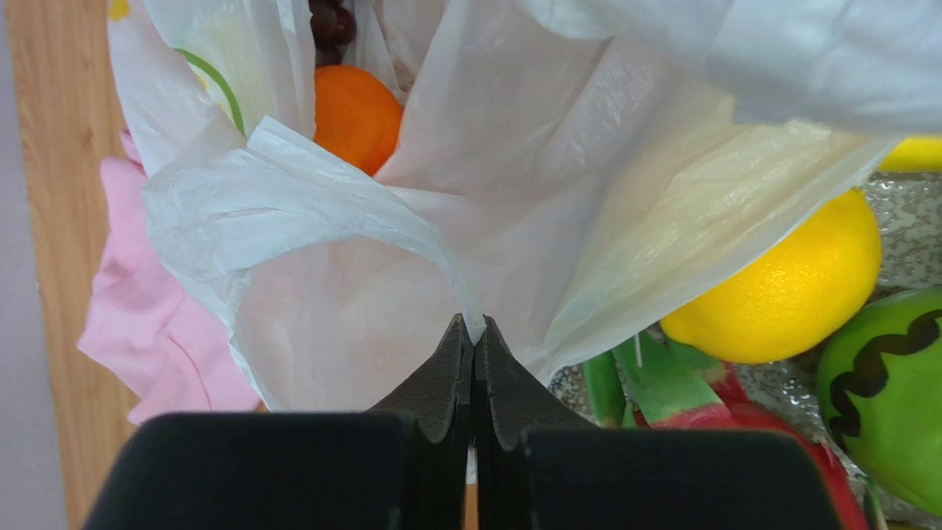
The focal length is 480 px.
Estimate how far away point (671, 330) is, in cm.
20.1
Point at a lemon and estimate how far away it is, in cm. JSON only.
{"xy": [790, 299], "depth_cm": 17.1}
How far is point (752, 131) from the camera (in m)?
0.160
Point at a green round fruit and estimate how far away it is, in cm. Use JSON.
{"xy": [881, 361], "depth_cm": 16.5}
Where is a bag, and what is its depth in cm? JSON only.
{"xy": [577, 196], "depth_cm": 23.2}
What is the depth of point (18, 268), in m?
0.430
